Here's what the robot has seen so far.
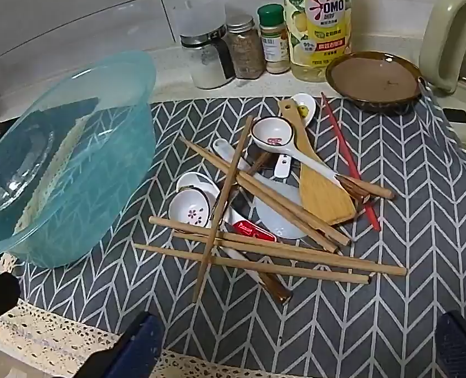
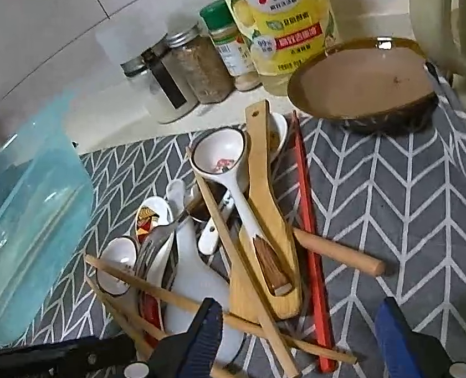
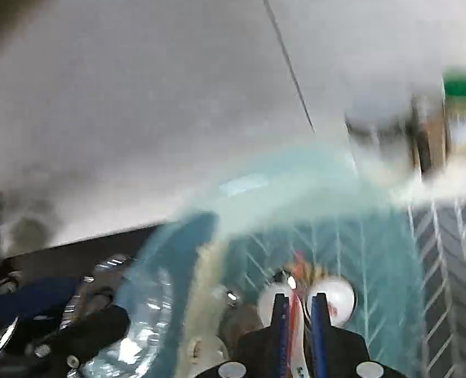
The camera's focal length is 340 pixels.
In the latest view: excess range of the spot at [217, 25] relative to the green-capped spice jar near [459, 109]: 5.8 cm
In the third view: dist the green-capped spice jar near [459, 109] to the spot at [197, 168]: 38.9 cm
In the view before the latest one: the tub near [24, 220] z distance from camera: 27.7 cm
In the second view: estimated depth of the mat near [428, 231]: 18.0 cm
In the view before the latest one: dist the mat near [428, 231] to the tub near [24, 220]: 33.1 cm
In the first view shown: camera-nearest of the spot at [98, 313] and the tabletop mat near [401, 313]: the tabletop mat near [401, 313]
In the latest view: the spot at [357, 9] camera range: 33.3 cm
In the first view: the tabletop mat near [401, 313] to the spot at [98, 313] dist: 30.3 cm
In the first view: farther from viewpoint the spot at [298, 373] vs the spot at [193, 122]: the spot at [193, 122]
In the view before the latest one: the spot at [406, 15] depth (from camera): 30.0 cm
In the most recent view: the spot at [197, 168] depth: 54.3 cm
